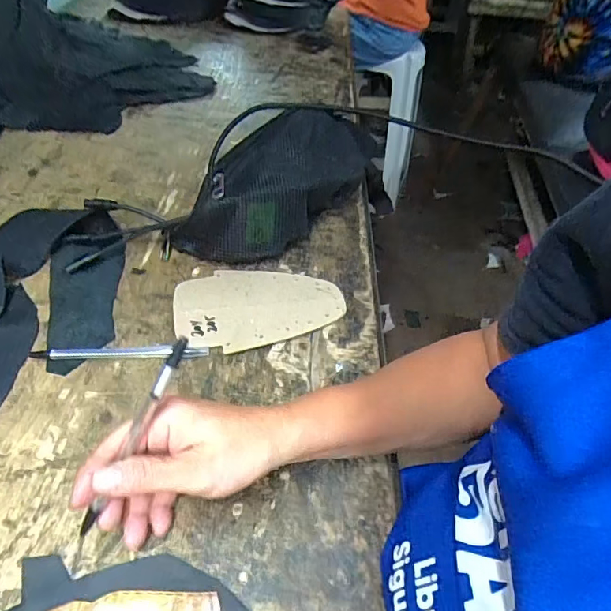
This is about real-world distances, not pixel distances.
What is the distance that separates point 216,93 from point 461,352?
2.074ft

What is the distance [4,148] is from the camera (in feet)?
1.960

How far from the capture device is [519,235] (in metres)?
1.722

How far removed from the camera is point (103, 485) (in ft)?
0.783

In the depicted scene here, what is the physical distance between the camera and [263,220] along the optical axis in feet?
1.556

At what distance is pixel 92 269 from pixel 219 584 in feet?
1.014

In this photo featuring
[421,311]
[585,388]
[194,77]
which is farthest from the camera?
[421,311]

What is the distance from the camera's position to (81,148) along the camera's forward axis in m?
0.621

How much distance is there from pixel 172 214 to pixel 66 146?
203 millimetres

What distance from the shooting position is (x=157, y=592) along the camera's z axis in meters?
0.276

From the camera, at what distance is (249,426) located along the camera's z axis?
0.879 feet

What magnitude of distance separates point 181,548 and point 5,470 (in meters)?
0.139

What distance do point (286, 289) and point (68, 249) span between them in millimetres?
228

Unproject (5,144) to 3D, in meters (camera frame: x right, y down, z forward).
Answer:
(-0.396, -0.211, 0.603)

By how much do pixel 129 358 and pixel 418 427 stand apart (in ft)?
0.803

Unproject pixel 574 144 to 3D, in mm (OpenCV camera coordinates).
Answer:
(740, -444, 1300)

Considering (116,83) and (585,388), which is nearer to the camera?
(585,388)

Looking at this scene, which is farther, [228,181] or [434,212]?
[434,212]

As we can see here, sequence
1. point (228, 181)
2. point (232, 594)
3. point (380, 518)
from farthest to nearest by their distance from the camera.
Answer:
point (228, 181) → point (380, 518) → point (232, 594)

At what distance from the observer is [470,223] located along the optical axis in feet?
6.453

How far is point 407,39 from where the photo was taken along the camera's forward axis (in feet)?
4.835

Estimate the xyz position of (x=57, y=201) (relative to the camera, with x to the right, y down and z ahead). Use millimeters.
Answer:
(-289, -121, 533)

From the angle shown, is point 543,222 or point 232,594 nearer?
point 232,594
